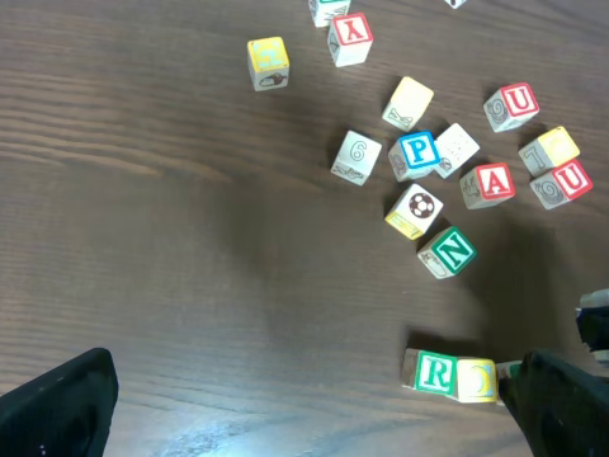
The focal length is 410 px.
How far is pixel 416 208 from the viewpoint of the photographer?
0.33m

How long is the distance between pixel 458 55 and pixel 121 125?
1.050ft

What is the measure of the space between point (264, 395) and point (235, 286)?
0.280 feet

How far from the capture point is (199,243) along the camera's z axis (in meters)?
0.33

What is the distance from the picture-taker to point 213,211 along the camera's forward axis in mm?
338

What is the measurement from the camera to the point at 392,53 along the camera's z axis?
0.39 meters

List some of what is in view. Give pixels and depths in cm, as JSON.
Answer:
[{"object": "cube", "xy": [492, 184], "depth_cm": 33.7}]

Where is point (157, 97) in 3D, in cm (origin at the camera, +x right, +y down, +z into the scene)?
(-12.6, -11.3, 35.6)

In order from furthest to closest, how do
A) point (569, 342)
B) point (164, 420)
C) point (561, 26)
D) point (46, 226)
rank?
1. point (561, 26)
2. point (569, 342)
3. point (46, 226)
4. point (164, 420)

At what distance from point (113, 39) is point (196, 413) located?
12.63 inches

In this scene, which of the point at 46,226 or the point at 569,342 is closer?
the point at 46,226

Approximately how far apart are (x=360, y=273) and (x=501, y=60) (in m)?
0.26

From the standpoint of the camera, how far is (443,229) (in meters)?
0.35

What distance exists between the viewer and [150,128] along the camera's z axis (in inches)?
13.74

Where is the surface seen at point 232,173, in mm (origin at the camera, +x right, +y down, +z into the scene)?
(-60, -46, 347)

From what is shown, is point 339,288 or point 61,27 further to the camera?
point 61,27

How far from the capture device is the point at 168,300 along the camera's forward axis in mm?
319

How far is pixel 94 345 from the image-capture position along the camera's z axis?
0.31m
